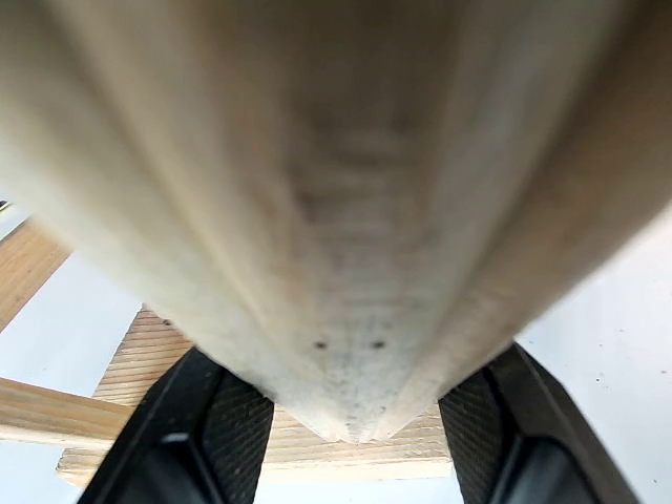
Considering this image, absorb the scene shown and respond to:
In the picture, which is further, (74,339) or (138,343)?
(74,339)

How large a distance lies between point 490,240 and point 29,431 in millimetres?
143

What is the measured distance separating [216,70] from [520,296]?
47mm

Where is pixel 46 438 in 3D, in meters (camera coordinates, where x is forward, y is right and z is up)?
(0.102, -0.098, -0.054)

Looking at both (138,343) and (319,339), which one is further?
(138,343)

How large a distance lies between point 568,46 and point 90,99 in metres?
0.045

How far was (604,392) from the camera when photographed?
189 millimetres

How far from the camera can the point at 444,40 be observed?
0.027 meters

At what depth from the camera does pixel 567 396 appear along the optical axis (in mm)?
58

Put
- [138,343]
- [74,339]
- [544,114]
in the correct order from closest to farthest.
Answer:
[544,114] → [138,343] → [74,339]

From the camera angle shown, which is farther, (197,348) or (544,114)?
(197,348)

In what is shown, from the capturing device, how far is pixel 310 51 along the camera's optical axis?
0.028m

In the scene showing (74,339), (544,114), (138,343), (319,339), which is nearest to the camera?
(544,114)

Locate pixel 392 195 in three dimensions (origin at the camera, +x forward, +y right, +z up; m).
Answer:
(0.035, 0.005, 0.008)

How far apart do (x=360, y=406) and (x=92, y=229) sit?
5.9 cm

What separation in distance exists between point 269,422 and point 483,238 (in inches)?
2.74

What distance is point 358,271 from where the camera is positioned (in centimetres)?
4.2

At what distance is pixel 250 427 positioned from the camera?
0.071 m

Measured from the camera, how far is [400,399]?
0.232ft

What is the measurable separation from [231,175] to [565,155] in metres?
0.036

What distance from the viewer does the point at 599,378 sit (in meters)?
0.195

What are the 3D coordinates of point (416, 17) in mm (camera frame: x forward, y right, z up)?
(26, 6, 21)

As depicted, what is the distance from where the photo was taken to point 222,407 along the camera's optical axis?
2.37 inches
